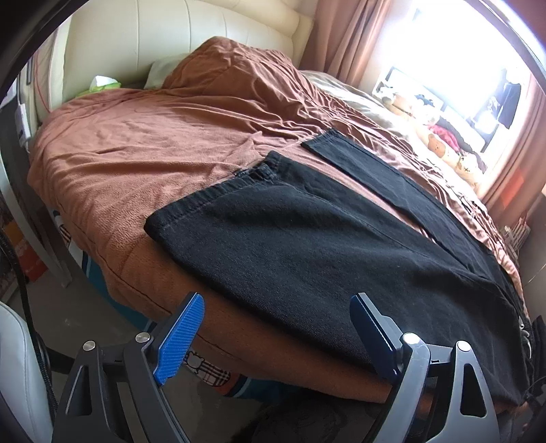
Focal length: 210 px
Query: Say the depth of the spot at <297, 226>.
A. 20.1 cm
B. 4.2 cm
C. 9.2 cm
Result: A.
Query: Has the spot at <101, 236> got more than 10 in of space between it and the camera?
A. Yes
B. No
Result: B.
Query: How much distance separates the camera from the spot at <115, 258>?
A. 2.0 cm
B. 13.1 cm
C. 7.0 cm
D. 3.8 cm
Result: B.
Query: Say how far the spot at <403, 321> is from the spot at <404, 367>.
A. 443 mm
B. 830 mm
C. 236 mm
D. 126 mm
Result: D.
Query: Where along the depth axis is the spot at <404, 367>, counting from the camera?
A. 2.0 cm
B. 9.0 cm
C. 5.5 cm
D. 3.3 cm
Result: C.
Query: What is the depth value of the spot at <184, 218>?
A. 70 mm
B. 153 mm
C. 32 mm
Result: B.
